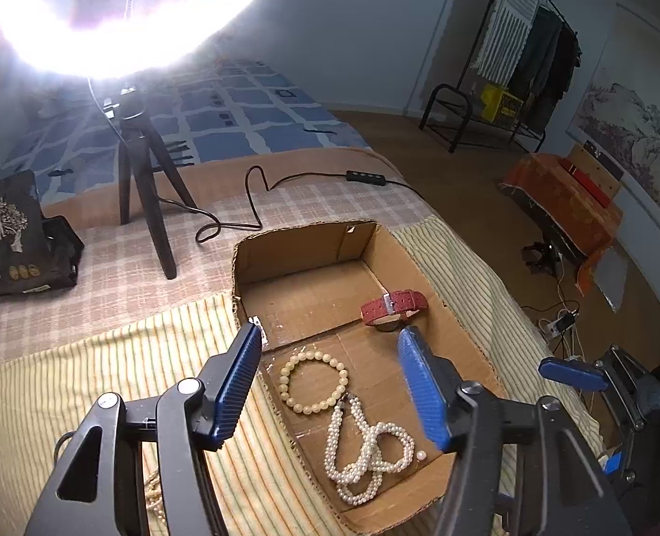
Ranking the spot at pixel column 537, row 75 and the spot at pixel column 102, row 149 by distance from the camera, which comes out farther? the spot at pixel column 537, row 75
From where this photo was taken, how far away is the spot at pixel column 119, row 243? 29.4 centimeters
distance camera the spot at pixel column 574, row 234 110.1 centimeters
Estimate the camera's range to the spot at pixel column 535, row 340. 32.8 centimeters
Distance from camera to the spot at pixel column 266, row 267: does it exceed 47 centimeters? no
